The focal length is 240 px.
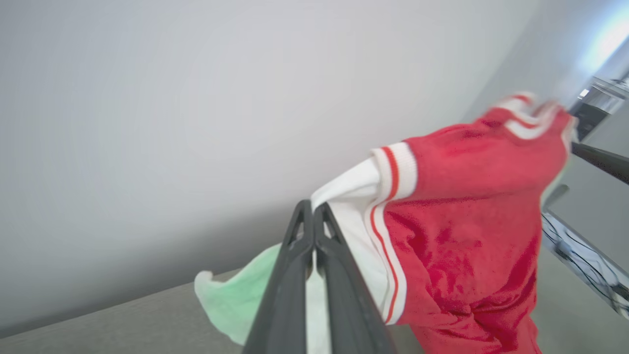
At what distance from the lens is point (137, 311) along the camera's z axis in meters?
0.236

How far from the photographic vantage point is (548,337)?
364 millimetres

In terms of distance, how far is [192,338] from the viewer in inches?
9.02

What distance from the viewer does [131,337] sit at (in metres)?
0.215

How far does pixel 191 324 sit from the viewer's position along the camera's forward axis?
0.781 ft

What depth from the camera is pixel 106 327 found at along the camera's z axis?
0.217 meters

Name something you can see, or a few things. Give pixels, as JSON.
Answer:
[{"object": "plain pale wall", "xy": [197, 122]}]

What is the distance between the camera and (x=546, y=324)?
15.12 inches
